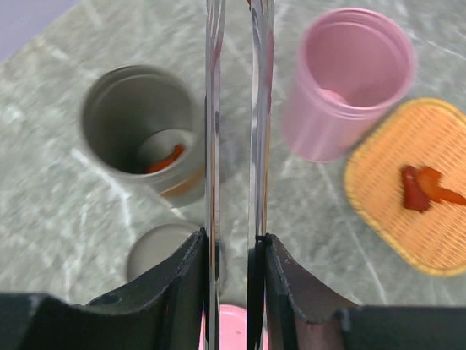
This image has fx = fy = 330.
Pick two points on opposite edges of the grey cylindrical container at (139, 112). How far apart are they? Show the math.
Actual size ~ 10.7 cm
Edges: (143, 65), (143, 183)
Apparent size = 183 - 65 = 118 px
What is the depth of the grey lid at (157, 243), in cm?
37.8
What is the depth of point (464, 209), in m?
0.42
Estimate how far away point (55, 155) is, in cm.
43.2
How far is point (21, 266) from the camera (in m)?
0.41
